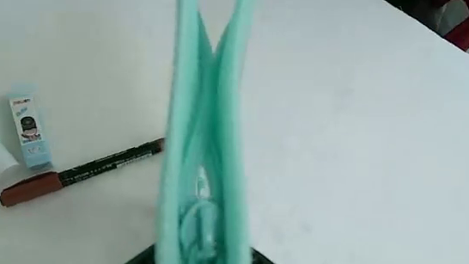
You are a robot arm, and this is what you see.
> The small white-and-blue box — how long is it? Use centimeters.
5.5
